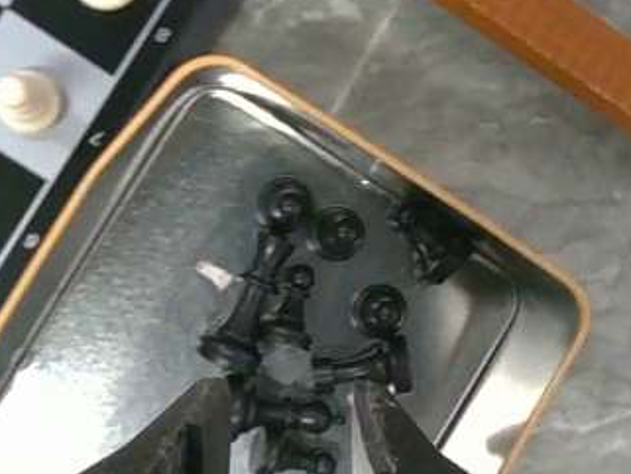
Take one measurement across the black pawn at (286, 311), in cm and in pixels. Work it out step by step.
Actual size ~ 2.2 cm
Edges: (284, 346), (289, 267)
Size in the image = sqrt((289 - 284)**2 + (346 - 267)**2) = 79 px
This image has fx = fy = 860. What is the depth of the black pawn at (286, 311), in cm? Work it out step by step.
Distance from the camera = focal length * actual size / size in the image = 860 * 2.2 / 79 = 23.9 cm
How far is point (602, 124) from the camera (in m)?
0.255
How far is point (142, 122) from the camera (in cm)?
19.4
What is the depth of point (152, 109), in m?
0.190
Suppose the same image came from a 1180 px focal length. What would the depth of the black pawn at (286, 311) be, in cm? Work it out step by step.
Distance from the camera = focal length * actual size / size in the image = 1180 * 2.2 / 79 = 32.9 cm
